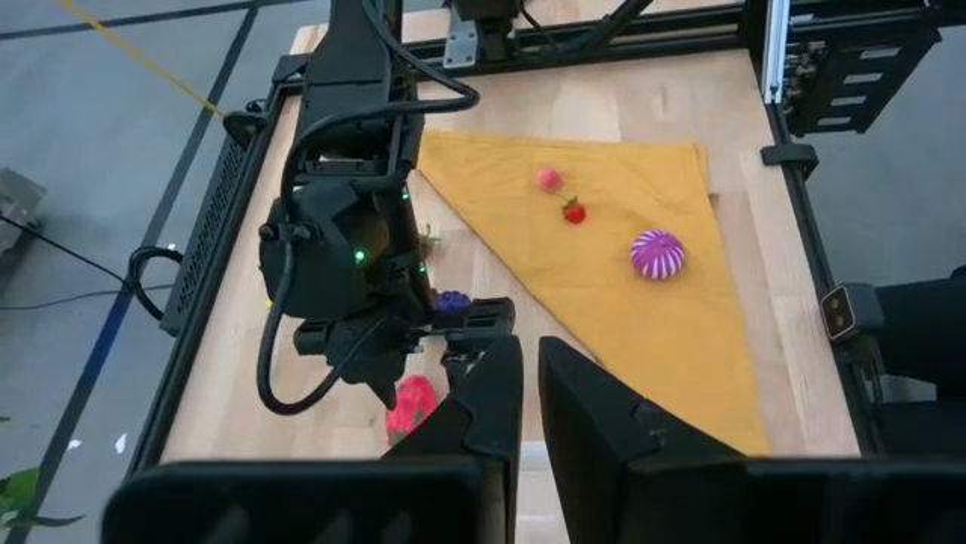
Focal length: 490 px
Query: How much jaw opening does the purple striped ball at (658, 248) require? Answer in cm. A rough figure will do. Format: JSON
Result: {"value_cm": 5}
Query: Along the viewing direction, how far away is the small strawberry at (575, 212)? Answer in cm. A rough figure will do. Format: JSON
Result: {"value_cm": 59}
